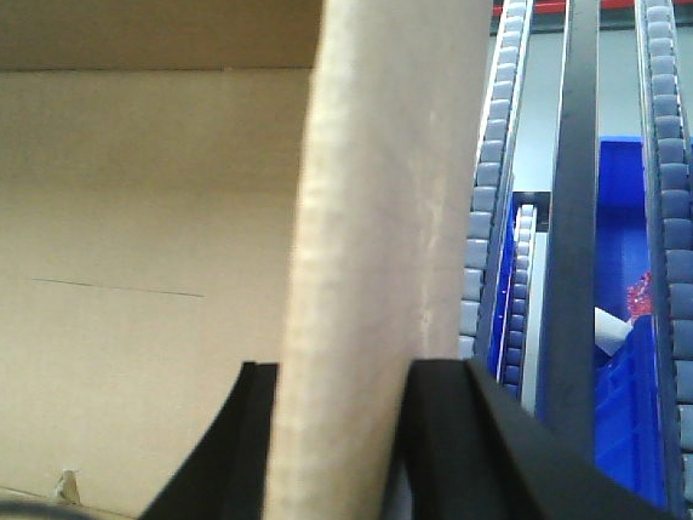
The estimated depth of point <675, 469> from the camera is 42.3 centimeters.
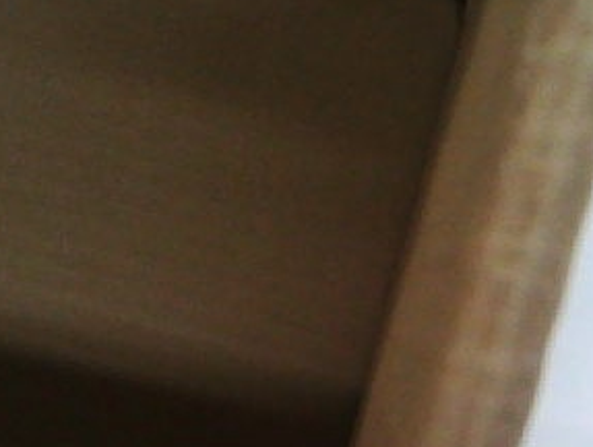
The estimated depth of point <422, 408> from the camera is 6.4 centimeters.
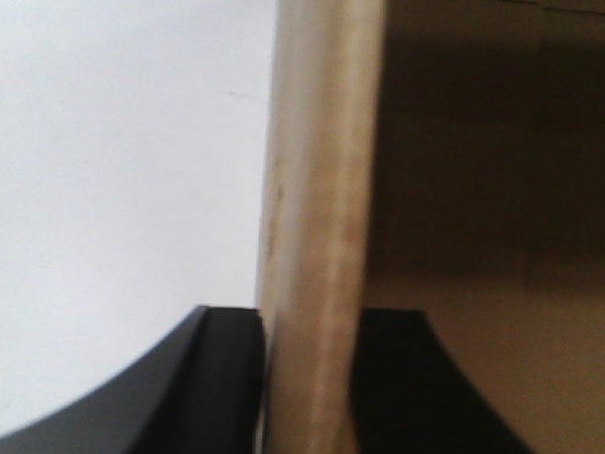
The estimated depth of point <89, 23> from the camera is 34.3 centimeters.
